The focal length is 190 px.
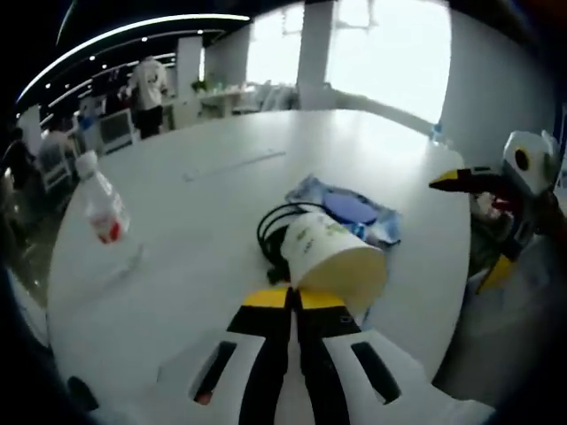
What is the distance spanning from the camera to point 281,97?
2106mm

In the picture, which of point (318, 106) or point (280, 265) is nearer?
point (280, 265)

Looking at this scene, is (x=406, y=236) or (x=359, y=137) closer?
(x=406, y=236)

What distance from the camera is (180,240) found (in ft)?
0.835

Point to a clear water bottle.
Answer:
(102,208)

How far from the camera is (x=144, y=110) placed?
1.509 meters

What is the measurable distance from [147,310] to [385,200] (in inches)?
18.86

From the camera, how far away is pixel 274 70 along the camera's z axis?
2.968 meters

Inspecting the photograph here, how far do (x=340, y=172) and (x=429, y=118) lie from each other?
6.630 feet

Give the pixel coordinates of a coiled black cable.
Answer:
(273, 227)

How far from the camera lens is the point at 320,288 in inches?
4.01

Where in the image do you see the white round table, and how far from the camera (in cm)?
[204, 292], 19.6 cm

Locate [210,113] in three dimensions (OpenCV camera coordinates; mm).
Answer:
(-1496, -1750, 2948)

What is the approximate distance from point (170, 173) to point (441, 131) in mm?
1938

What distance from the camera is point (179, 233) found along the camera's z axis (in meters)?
0.265

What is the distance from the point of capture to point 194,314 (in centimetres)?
17.0

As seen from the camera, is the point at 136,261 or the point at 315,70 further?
the point at 315,70

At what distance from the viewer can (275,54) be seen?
275.3cm

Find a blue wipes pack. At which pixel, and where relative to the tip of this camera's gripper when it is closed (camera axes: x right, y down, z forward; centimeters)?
[354,212], offset (11.6, -4.2, 19.8)

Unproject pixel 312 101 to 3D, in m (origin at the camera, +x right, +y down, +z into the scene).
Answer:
(0.174, -0.875, 1.361)

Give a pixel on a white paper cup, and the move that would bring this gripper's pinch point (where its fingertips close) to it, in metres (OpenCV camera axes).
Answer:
(335, 254), offset (0.026, -0.026, -0.028)

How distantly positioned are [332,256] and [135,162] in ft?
2.277
